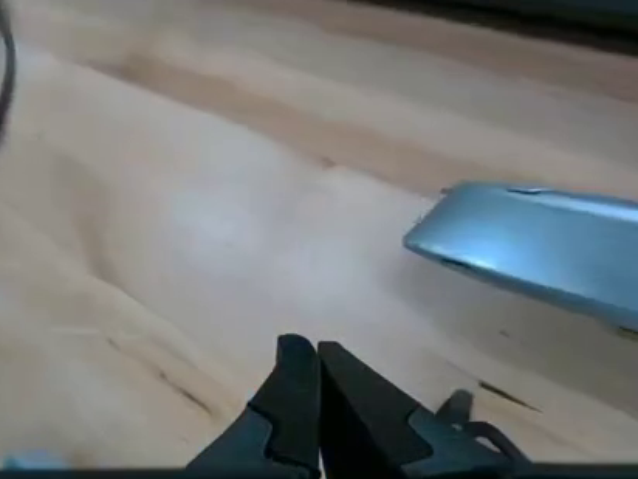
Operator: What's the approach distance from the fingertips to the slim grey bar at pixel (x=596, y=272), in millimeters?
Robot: Approx. 17 millimeters.
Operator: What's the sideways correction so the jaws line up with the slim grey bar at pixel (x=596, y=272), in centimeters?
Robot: Estimate: 6.6 centimeters right.
